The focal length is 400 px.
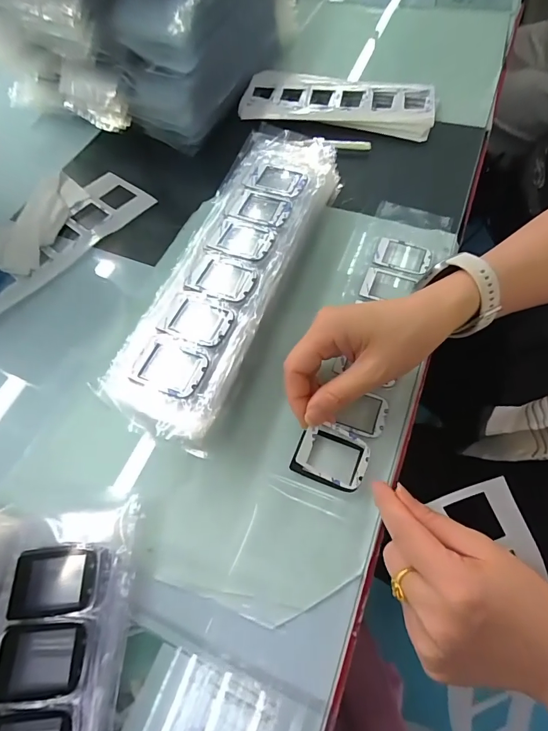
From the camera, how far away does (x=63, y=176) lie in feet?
1.543

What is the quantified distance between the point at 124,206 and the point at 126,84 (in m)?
0.133

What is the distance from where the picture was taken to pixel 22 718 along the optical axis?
237 millimetres

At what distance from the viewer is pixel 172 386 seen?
0.274 metres

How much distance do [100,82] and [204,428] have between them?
16.44 inches

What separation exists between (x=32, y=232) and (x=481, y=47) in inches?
35.53

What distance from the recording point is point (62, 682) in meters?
0.242

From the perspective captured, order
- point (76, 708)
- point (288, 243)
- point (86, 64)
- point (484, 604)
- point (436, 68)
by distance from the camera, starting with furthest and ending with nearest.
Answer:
point (436, 68) → point (86, 64) → point (288, 243) → point (76, 708) → point (484, 604)

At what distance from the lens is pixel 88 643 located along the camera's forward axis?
0.829 feet

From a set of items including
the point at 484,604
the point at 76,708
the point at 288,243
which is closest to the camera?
the point at 484,604

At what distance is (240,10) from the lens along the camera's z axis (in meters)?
0.455

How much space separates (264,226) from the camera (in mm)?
331

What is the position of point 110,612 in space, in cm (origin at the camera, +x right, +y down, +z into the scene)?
(-10.3, 15.6, 26.3)

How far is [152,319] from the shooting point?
0.980ft

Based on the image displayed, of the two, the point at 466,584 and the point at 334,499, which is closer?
the point at 466,584

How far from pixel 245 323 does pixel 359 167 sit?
0.284 m

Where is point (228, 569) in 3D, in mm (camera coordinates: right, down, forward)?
(-29, 134, 270)

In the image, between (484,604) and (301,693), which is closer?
(484,604)

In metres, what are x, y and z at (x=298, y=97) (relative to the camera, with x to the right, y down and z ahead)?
(0.032, -0.343, 0.488)

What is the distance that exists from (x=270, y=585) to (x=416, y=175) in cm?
47.2

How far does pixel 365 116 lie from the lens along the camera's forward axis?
1.502 feet

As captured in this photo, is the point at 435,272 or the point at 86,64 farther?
the point at 86,64

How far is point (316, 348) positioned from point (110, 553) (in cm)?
19.6
